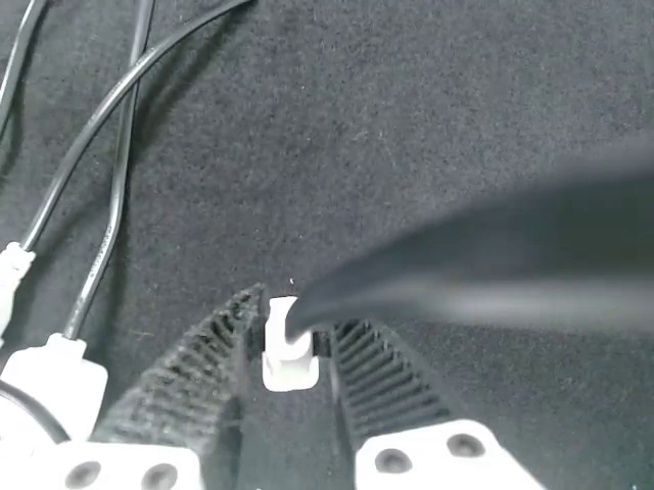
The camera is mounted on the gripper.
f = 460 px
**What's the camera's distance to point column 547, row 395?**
157 mm

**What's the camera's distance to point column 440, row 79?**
169 mm

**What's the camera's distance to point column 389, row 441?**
80 mm

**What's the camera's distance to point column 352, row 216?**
166 mm

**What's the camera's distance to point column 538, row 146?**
164 mm

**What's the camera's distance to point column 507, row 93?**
167 mm

